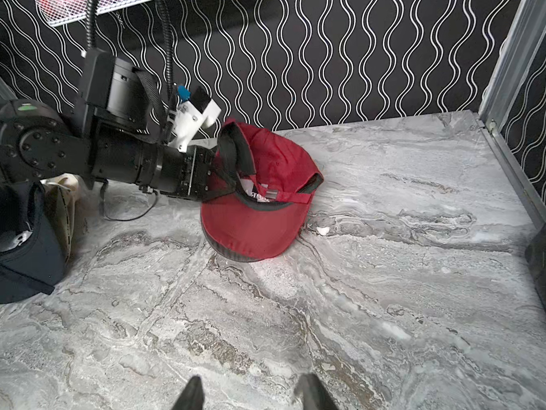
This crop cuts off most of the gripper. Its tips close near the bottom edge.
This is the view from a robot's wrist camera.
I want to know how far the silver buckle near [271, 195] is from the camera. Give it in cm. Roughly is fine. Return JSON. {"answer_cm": 49}
